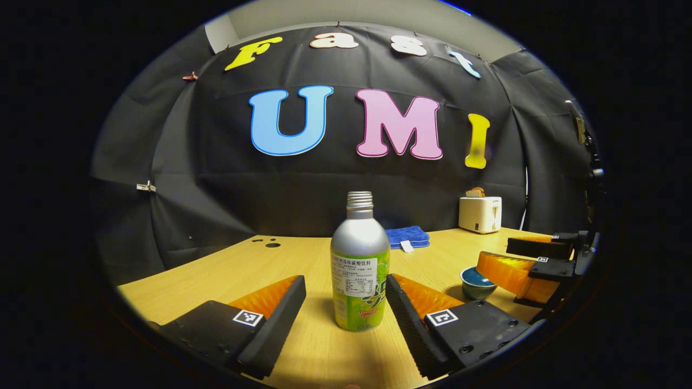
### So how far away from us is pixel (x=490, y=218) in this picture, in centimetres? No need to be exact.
Around 57 centimetres

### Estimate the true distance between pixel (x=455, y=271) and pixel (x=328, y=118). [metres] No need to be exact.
Around 0.69 metres

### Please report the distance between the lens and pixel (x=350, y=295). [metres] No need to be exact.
Around 0.16 metres

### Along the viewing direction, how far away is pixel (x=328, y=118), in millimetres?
Around 587 millimetres

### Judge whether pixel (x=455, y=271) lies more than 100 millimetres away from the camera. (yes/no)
Yes

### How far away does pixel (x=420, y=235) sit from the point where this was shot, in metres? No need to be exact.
Around 0.59 metres

